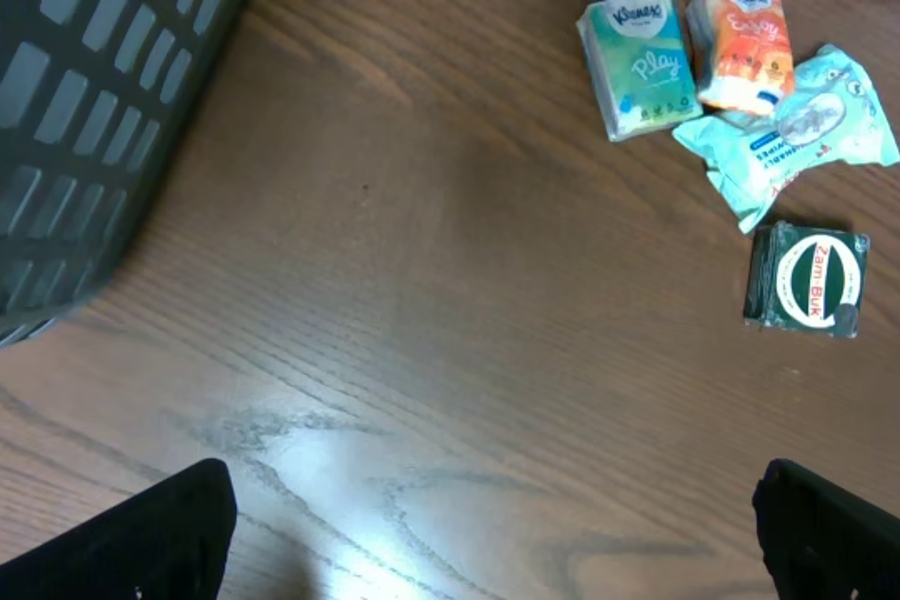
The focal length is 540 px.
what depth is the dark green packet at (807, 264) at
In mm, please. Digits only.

322

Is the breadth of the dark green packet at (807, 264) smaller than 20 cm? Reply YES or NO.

YES.

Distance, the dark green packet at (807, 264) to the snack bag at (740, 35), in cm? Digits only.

13.7

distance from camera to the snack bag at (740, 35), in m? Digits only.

0.288

